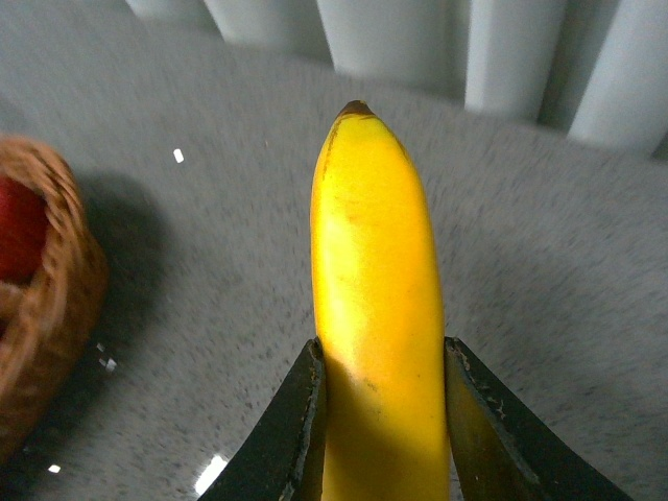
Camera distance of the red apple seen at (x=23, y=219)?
about 0.283 m

